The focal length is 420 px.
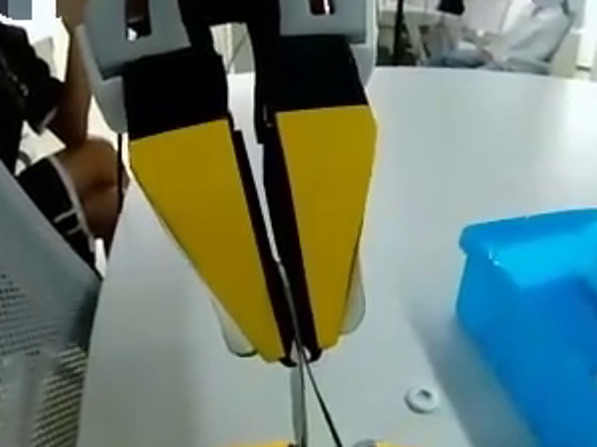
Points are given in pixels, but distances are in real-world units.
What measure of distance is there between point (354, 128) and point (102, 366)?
0.627 feet

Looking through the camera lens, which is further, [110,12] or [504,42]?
[504,42]

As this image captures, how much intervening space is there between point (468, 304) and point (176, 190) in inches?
7.11

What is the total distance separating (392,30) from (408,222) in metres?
2.154

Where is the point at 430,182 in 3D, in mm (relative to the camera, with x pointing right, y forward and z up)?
(115, 357, 37)

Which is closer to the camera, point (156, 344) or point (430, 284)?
point (156, 344)

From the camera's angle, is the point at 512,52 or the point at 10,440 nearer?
the point at 10,440

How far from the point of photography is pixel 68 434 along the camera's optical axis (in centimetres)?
18.2

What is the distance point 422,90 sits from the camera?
0.604 m

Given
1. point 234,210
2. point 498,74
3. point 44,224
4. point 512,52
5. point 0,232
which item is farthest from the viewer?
point 512,52

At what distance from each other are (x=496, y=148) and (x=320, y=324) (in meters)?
0.421

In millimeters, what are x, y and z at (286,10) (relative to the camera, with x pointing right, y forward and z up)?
(-4, 93, 52)

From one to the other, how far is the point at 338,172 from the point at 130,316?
0.197 m

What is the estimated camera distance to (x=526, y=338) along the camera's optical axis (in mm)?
159

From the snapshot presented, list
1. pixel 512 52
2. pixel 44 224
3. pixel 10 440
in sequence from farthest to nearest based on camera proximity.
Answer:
pixel 512 52 > pixel 44 224 > pixel 10 440

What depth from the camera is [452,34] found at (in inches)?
87.71

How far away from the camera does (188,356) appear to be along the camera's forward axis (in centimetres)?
20.7

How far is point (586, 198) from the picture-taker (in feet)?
1.100

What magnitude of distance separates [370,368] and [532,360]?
3.11 inches

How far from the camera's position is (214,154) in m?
0.077

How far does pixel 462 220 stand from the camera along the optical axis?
305 mm

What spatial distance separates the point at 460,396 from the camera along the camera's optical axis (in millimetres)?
179

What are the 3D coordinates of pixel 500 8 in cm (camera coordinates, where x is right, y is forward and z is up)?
(159.4, 285.4, 180.1)
